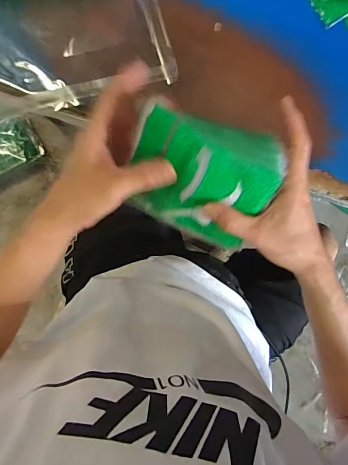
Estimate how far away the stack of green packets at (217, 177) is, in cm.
33.9
